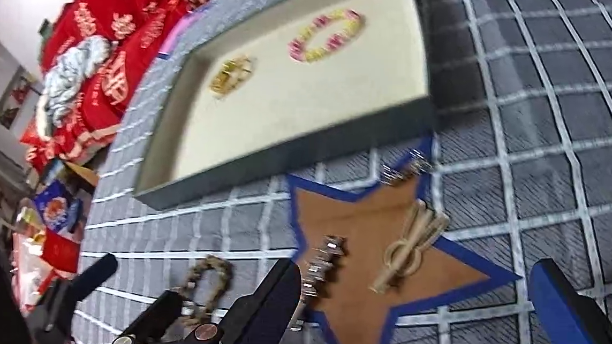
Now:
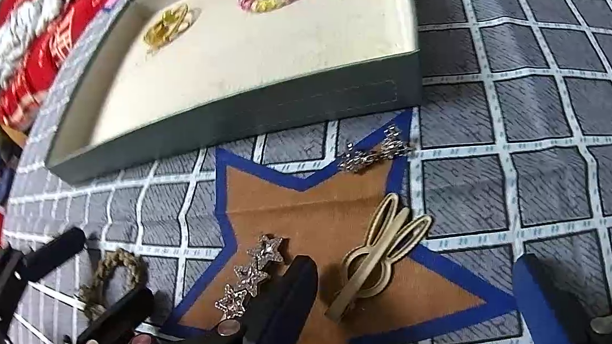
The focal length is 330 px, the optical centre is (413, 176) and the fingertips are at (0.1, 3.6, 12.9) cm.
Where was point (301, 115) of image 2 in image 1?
[350, 145]
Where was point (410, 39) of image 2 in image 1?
[425, 84]
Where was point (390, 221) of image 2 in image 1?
[419, 221]
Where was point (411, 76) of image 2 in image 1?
[428, 112]
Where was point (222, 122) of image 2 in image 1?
[289, 155]
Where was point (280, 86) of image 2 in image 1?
[333, 127]
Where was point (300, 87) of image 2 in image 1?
[348, 125]
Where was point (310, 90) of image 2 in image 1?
[355, 127]
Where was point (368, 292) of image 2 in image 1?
[404, 272]
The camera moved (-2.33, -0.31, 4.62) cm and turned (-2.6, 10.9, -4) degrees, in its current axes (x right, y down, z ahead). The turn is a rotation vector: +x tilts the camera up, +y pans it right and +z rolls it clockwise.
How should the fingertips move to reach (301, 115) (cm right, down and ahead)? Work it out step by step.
Same point in image 1: (350, 145)
Lens distortion: too large to triangulate
Estimated depth ≈ 14.7 cm
Right of the camera ≈ -5.3 cm
Down from the camera ≈ -2.9 cm
From the fingertips = (right, down, depth) − fingertips = (-5.3, -2.9, 14.7) − (0.1, 3.6, 12.9) = (-5.4, -6.5, 1.8) cm
Is that point where the fingertips would close? no
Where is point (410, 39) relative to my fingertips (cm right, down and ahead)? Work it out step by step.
Same point in image 1: (425, 84)
Lens distortion: small
Without the rotation = (425, 84) rotated by (2.6, -10.9, 4) degrees = (369, 66)
Disparity in x = 369 − 410 = -41 px
Pixels from centre = 369 − 413 = -44 px
Depth = (focal length × move right − pixels from centre × move ahead) / disparity = (330 × (-2.33) − (-44) × 4.62) / (-41) = (-768.9 − (-203.28)) / (-41) = -565.62 / (-41) = 13.8 cm
Right of the camera ≈ -0.1 cm
Down from the camera ≈ -6.1 cm
From the fingertips = (right, down, depth) − fingertips = (-0.1, -6.1, 13.8) − (0.1, 3.6, 12.9) = (-0.2, -9.7, 0.9) cm
Is that point where the fingertips would close? no
